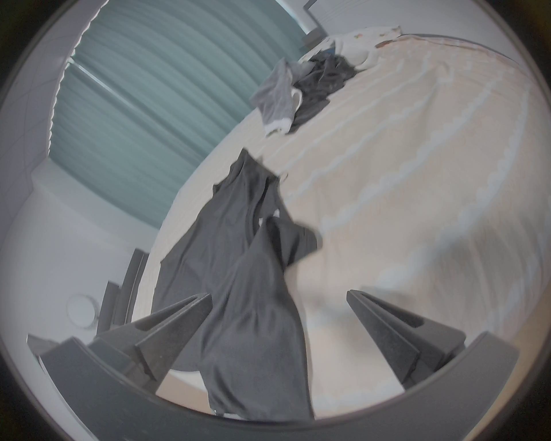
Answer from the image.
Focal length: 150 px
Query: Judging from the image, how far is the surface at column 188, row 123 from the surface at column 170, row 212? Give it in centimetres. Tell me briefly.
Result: That's roughly 94.2 centimetres.
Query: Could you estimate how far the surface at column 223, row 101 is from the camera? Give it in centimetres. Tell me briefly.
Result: Roughly 115.1 centimetres from the viewpoint.
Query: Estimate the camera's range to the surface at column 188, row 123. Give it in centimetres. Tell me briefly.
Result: The surface at column 188, row 123 sits about 121.9 centimetres away.
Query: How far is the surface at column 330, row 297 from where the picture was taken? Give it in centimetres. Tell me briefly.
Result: Looks like 11.3 centimetres.
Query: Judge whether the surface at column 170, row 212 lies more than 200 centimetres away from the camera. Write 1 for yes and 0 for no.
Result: 0
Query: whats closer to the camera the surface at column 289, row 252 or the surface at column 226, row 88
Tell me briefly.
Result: Looks like the surface at column 289, row 252.
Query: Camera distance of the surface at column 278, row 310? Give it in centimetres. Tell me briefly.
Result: Around 13.3 centimetres.
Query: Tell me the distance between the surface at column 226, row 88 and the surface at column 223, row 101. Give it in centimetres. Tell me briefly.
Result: 12.5 centimetres or so.
